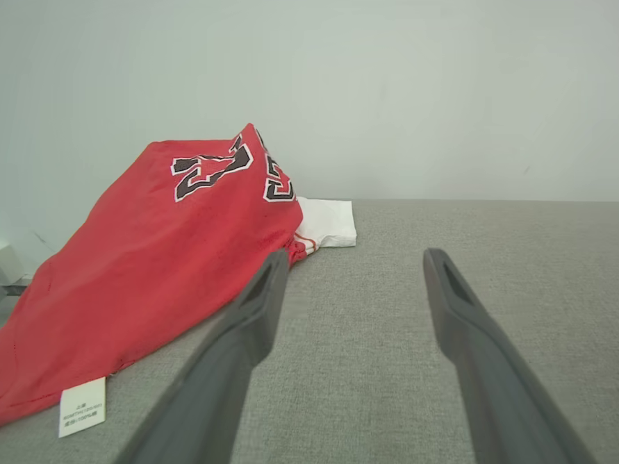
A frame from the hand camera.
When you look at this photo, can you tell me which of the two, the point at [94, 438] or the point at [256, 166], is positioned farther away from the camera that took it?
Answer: point at [256, 166]
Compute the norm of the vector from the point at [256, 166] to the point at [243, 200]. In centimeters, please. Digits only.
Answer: 3.9
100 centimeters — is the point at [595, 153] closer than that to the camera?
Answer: Yep.
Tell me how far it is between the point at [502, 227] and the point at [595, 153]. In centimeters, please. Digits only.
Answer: 37.5
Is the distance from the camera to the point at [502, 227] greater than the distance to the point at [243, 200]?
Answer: Yep.
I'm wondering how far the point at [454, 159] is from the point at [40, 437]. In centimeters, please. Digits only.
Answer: 63.8
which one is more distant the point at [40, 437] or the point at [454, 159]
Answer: point at [454, 159]
